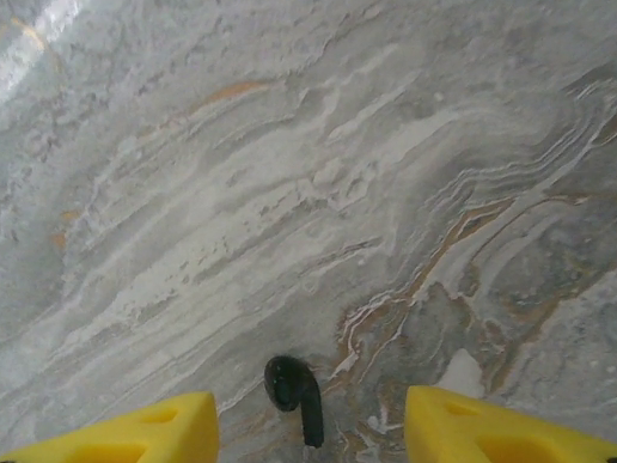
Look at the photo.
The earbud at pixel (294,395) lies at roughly 13.1 cm from the camera.
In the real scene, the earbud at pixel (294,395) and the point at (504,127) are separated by 10.0 cm, point to point.
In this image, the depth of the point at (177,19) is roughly 12.5 cm.
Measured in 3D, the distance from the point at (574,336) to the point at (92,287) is 15.1 cm.
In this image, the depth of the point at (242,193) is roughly 13.3 cm.
